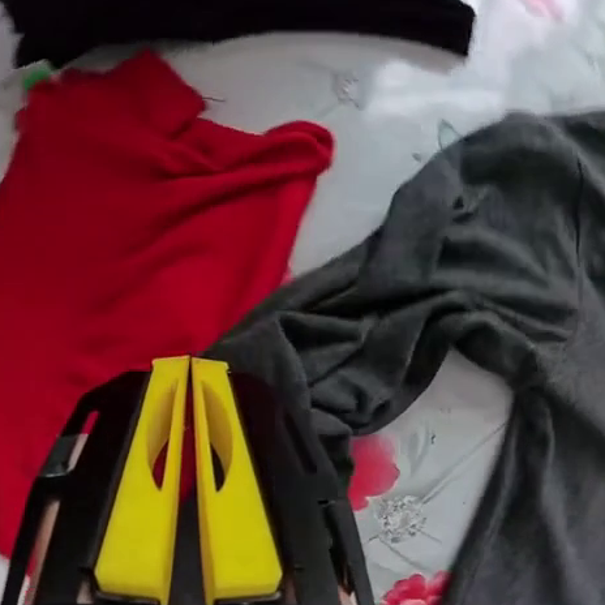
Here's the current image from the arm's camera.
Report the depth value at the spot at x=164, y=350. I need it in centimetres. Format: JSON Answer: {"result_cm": 19.7}
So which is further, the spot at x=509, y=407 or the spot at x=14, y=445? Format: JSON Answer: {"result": "spot at x=509, y=407"}
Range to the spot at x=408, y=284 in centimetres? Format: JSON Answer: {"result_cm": 21.8}
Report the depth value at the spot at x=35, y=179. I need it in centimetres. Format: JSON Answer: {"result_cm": 20.1}
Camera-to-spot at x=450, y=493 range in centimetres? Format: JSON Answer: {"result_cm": 22.1}
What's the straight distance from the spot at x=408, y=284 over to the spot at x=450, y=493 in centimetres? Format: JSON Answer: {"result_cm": 13.9}
